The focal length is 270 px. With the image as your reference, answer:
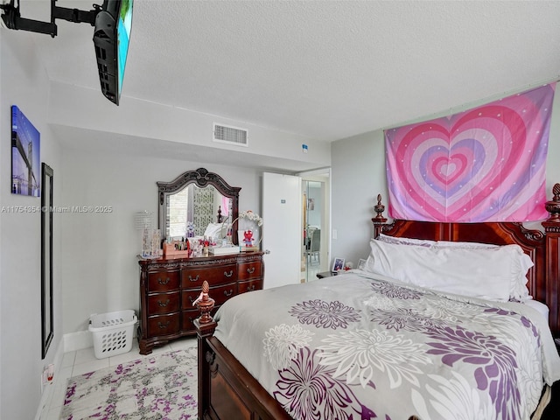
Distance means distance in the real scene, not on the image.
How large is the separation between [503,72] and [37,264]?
3.43m

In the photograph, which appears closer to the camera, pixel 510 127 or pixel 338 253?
pixel 510 127

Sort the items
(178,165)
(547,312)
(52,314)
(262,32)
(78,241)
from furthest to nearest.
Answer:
(178,165) → (78,241) → (52,314) → (547,312) → (262,32)

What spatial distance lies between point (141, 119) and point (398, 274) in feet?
8.65

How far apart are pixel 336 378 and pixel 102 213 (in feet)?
9.86

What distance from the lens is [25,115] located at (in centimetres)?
153

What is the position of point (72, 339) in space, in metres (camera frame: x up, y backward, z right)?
(-1.35, -2.85, -2.18)

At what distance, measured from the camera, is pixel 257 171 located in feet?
13.4

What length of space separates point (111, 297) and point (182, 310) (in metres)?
0.84

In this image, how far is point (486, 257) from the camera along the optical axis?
2004 mm

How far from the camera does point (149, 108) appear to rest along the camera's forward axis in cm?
245

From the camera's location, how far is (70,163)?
285 cm

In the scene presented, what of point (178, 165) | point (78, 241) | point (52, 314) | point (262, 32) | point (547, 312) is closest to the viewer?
point (262, 32)

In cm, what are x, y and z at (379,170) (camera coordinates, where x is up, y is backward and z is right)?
(47, -318, 116)

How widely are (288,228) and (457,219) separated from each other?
2288 mm

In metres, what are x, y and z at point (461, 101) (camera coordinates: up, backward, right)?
(0.96, -2.38, 1.59)

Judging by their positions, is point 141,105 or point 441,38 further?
point 141,105

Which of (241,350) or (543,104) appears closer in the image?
(241,350)

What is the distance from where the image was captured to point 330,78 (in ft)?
6.58

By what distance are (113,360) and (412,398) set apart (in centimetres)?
284

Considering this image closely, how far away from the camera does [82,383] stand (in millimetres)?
2279

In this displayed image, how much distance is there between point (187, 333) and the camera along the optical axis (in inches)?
118

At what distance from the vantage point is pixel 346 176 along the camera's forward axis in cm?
356
